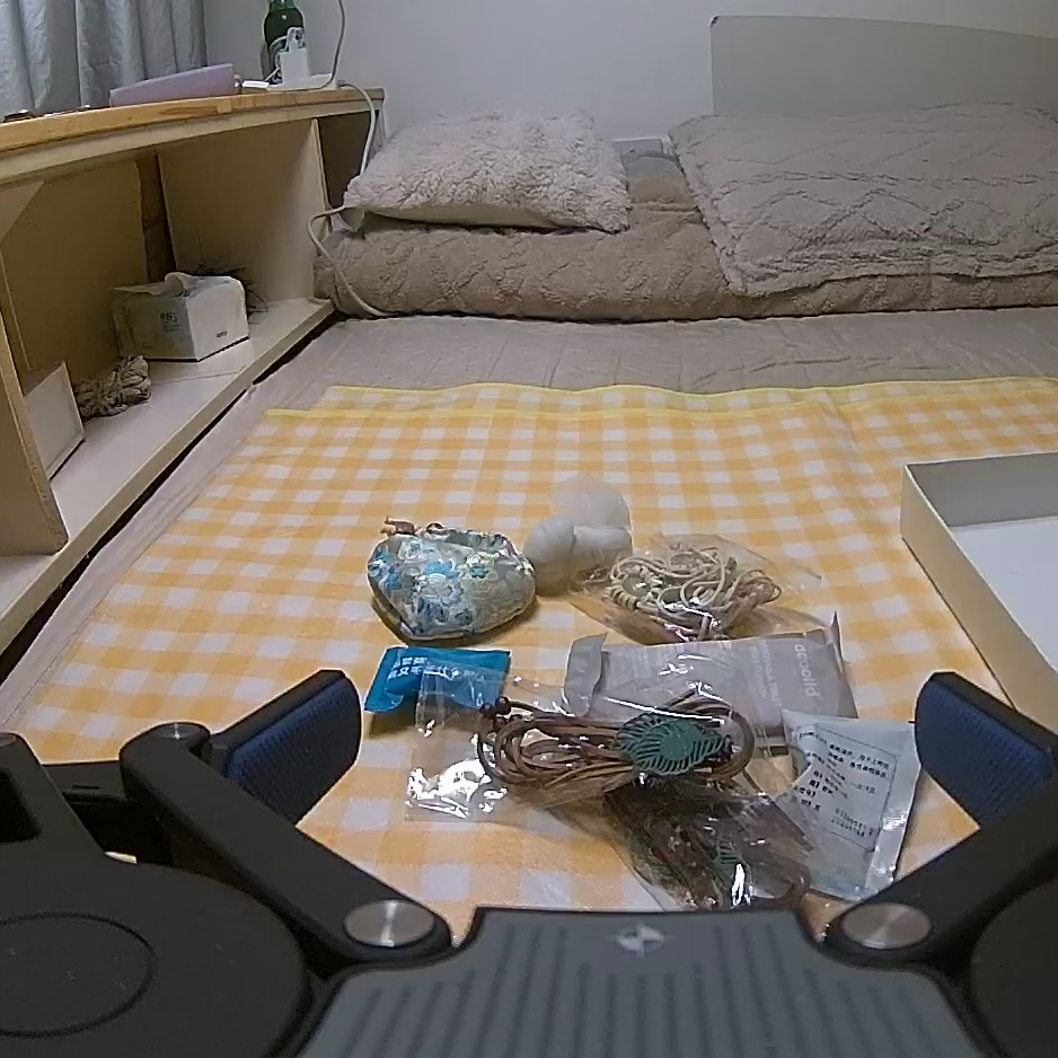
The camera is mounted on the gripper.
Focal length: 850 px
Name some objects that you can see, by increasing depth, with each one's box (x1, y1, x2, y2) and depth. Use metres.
- bundled brown cord: [602, 781, 809, 910]; 0.300 m
- gray plastic package: [778, 708, 920, 901]; 0.326 m
- bundled brown cord: [476, 693, 756, 805]; 0.340 m
- blue packet: [363, 646, 511, 713]; 0.397 m
- gray plastic package: [564, 618, 856, 744]; 0.398 m
- blue floral pouch: [367, 521, 535, 643]; 0.449 m
- white fluffy ball: [523, 476, 632, 596]; 0.513 m
- white tissue box: [112, 273, 248, 361]; 0.829 m
- gray pillow: [341, 111, 631, 232]; 1.047 m

